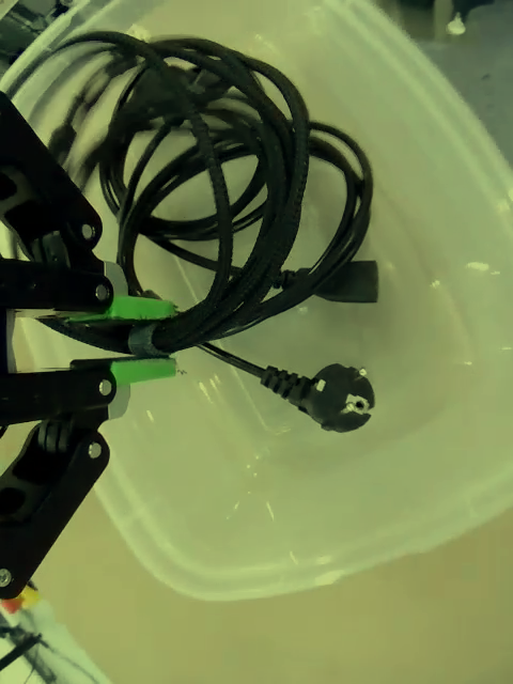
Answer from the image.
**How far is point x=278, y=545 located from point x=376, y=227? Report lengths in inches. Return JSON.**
{"answer_in": 8.4}

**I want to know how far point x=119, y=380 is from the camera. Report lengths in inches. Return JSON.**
{"answer_in": 4.6}

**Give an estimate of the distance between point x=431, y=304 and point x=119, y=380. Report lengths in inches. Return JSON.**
{"answer_in": 6.9}

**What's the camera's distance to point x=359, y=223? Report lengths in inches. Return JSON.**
{"answer_in": 7.6}

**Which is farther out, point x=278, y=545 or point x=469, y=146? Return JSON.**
{"answer": "point x=278, y=545"}

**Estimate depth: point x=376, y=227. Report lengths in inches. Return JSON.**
{"answer_in": 8.5}

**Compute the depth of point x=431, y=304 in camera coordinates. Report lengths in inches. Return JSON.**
{"answer_in": 8.2}

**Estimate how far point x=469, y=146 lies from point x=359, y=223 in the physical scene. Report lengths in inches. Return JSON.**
{"answer_in": 3.7}

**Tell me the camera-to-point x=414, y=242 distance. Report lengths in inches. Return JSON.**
{"answer_in": 8.1}

